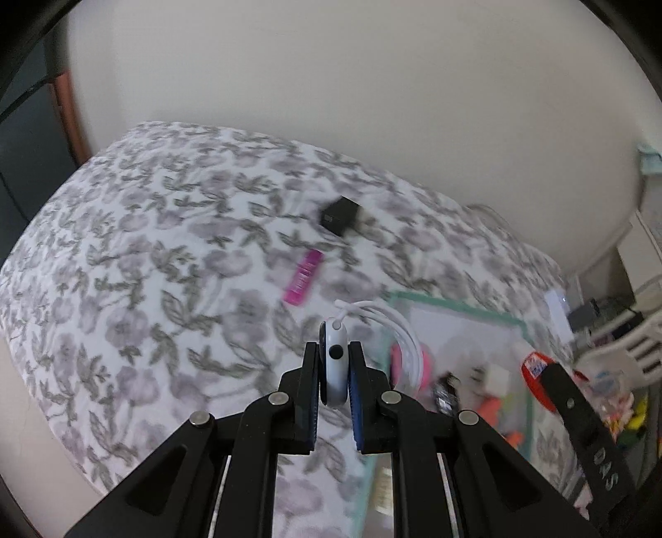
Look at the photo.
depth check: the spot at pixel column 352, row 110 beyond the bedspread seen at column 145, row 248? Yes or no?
yes
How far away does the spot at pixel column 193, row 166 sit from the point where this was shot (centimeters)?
Around 42.1 cm.
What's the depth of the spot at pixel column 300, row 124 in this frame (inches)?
About 19.2 in from the camera.
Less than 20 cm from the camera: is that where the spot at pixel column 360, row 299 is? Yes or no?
no
